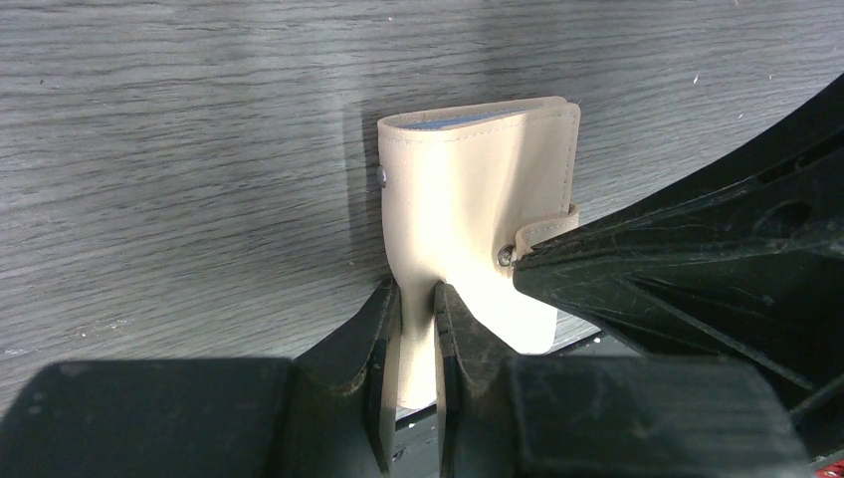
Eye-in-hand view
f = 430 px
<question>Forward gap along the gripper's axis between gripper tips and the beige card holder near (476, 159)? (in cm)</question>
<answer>1.7 cm or so.</answer>
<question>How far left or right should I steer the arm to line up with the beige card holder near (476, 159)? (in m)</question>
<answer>Probably 0.019 m to the right.</answer>
